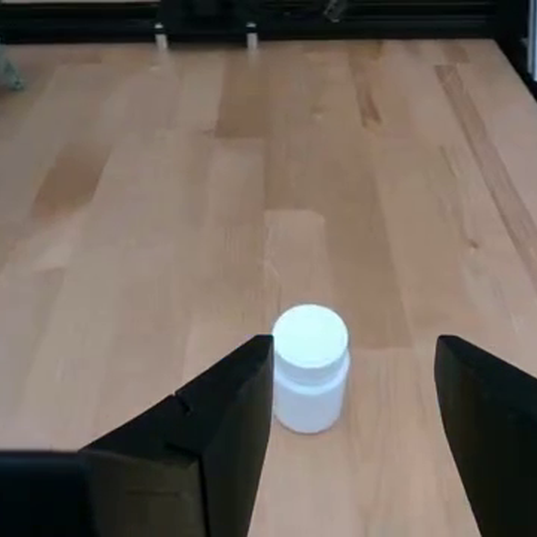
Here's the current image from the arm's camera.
Along the tool's pointing axis, how far past the tip is the white cap at pixel (311, 334)? Measure in inches. Reply in plain English. Moving straight along its axis, the tool tip reaches the level of the white cap at pixel (311, 334) after 4.1 in.
